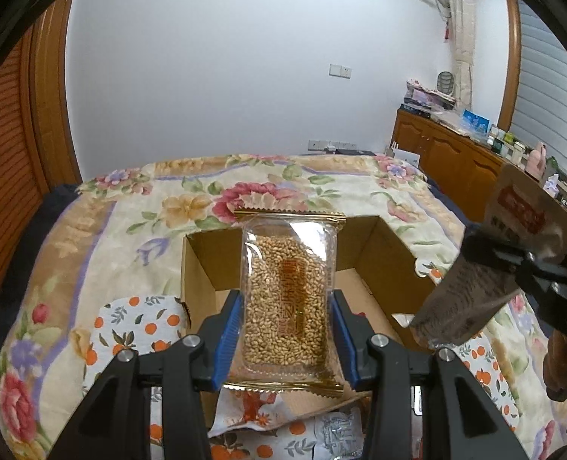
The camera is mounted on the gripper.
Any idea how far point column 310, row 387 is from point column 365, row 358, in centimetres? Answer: I'd say 4.4 centimetres.
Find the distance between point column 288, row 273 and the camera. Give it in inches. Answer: Estimated at 4.5 inches.
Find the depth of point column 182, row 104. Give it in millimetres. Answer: Around 1263 millimetres.
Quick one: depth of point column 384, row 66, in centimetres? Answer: The depth is 136.3 centimetres.
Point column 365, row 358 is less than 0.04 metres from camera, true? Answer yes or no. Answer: no
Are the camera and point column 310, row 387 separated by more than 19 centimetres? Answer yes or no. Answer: no
